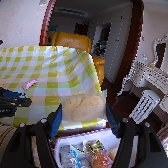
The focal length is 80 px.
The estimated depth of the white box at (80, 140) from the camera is 242 millimeters.
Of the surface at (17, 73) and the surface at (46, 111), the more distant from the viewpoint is the surface at (17, 73).
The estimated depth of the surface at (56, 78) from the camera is 427 millimeters.
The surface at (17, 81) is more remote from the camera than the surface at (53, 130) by 261 millimeters.
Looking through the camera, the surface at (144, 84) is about 1078 millimeters away.
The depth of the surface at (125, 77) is 1330 millimeters.
